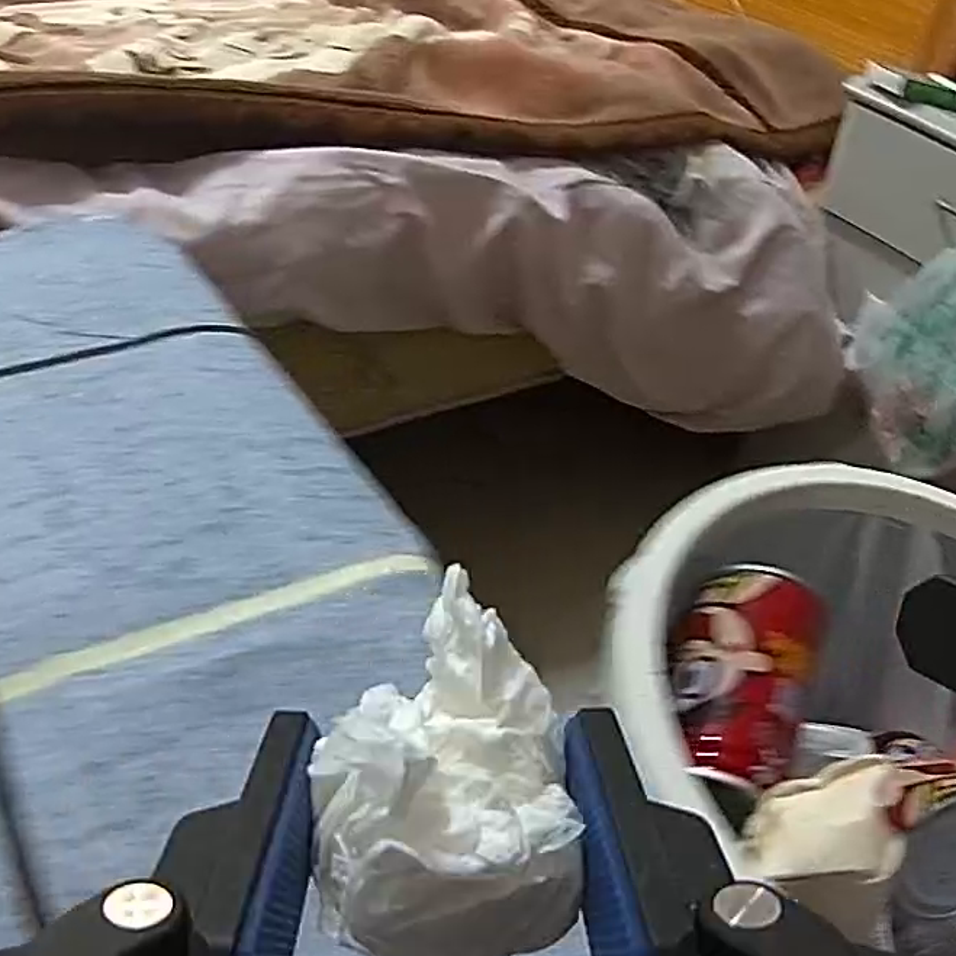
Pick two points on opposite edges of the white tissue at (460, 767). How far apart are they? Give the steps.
True span ≈ 2.8 cm
Endpoints: (315, 806), (552, 743)
Span in the image = √((552 − 315)² + (806 − 743)²) = 245 px
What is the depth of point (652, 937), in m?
0.069
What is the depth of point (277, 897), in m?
0.081
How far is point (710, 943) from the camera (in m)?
0.070
